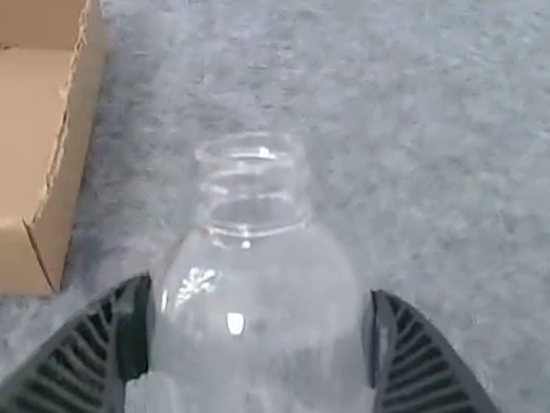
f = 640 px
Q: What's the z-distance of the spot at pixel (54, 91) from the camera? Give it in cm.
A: approx. 34.4 centimetres
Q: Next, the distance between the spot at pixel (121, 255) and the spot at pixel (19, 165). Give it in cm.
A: approx. 7.7 centimetres
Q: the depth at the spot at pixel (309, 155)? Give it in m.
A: approx. 0.320 metres
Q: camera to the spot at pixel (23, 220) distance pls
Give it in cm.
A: approx. 23.3 centimetres
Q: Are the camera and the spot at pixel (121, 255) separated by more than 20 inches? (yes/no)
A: no
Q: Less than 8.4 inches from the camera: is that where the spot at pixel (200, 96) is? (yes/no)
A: no
